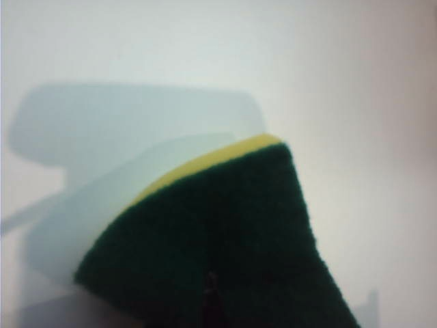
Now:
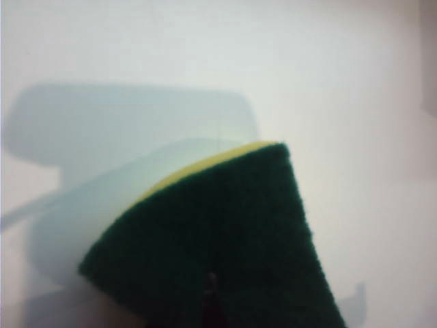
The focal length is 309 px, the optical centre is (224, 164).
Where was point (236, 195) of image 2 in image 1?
moved
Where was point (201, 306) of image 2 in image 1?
on the gripper
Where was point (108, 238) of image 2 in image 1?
on the gripper
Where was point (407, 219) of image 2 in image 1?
out of view
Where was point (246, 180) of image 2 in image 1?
moved
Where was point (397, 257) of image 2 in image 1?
out of view
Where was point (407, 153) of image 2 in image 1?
out of view
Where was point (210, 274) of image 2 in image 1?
on the gripper
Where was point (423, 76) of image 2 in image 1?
out of view
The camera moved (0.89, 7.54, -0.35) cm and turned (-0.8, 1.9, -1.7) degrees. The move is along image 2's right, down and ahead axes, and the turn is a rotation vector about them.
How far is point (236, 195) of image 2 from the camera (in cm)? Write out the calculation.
Match in image 1: it moved, so can't triangulate
Depth ≈ 9.0 cm
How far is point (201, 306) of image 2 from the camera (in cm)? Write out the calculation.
Match in image 1: it moves with the camera, so can't triangulate
Depth ≈ 8.1 cm
